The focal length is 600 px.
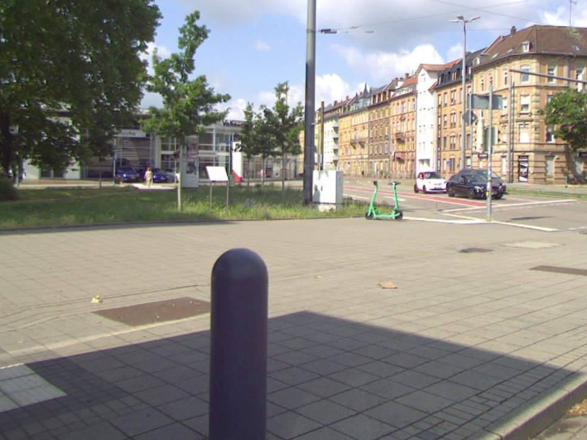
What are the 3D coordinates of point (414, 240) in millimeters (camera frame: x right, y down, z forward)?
(2645, 419, 13240)

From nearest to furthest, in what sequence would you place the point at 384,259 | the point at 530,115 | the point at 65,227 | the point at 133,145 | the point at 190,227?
the point at 384,259, the point at 65,227, the point at 190,227, the point at 133,145, the point at 530,115

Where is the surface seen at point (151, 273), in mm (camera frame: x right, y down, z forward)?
(-2010, 715, 8423)

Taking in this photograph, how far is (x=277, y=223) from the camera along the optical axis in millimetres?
15569

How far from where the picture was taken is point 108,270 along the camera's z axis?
28.0 ft

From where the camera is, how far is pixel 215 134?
71543 mm

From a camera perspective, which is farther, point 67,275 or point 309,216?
point 309,216

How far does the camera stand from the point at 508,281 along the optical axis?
322 inches

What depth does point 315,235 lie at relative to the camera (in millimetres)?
13426

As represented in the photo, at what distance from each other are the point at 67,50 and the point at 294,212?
53.8 ft

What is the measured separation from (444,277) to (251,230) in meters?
5.99

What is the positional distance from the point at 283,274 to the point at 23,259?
3951 mm

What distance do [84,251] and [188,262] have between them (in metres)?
1.87

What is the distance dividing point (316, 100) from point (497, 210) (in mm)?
9388

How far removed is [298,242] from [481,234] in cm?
557

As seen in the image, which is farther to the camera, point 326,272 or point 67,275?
point 326,272

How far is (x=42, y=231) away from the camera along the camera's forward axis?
39.8ft

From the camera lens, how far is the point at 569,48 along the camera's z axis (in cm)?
7219

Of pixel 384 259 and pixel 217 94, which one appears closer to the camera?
pixel 384 259

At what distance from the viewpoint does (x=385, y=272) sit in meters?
9.02

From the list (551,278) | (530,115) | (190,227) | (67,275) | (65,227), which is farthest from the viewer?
(530,115)

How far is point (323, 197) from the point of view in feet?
68.9

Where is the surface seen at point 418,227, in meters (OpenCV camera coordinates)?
(3.39, 0.17, 16.40)
